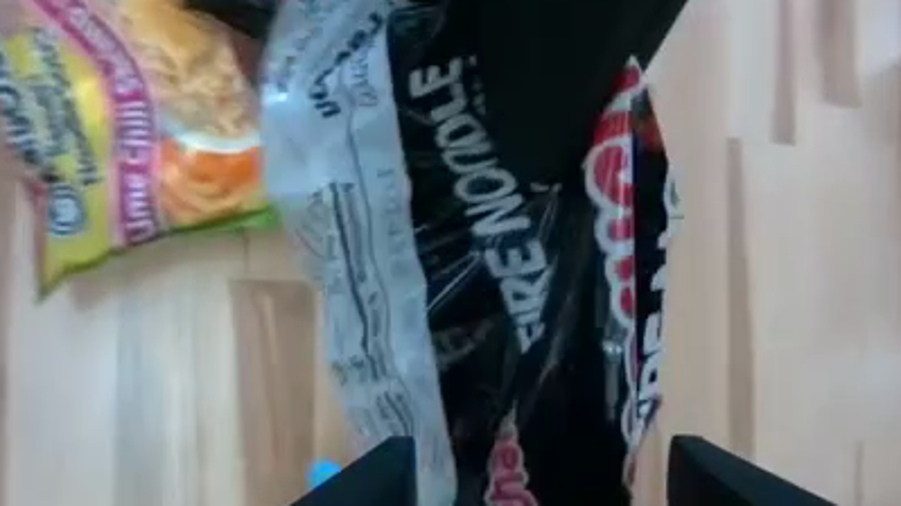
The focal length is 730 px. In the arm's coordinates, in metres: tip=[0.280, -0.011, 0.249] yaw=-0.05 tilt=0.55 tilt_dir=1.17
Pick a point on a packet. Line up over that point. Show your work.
Packet: pixel (109, 73)
Going straight down, the gripper lands at: (533, 470)
Error right in the image ~ -0.121 m
Error up in the image ~ 0.155 m
Image right, in the arm's axes = (cos(yaw), sin(yaw)) = (cos(-0.05), sin(-0.05)) = (0.999, -0.050)
Image up, in the arm's axes = (-sin(yaw), cos(yaw)) = (0.050, 0.999)
Move = error right * image right + error up * image up = -0.121 * (0.999, -0.050) + 0.155 * (0.050, 0.999) = (-0.113, 0.161) m
Goal = tip + move = (0.280, -0.011) + (-0.113, 0.161) = (0.167, 0.150) m
Distance to move = sqrt((-0.113)**2 + 0.161**2) = 0.197 m
Already lined up (within 0.02 m)? 0.197 >= 0.02, so no
